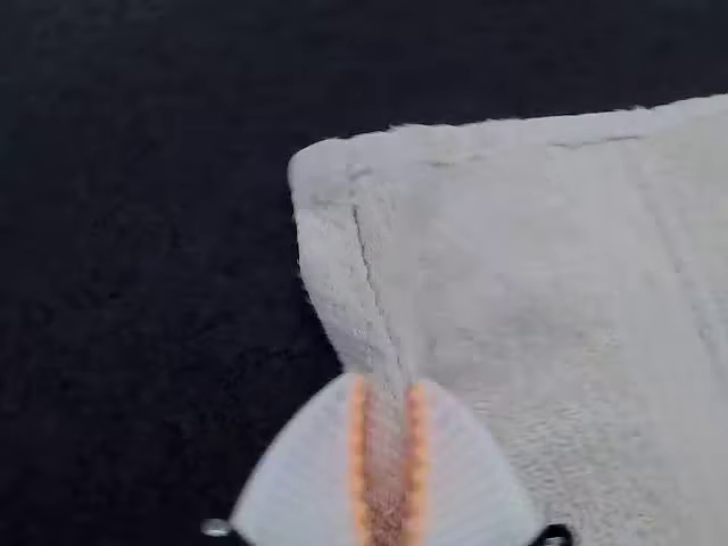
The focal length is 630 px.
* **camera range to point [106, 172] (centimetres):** 13.9
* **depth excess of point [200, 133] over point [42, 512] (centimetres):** 4.4
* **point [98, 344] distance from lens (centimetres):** 11.8
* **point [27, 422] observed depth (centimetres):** 10.9
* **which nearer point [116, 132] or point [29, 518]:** point [29, 518]
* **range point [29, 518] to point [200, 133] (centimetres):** 10.0
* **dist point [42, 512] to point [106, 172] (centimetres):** 8.4
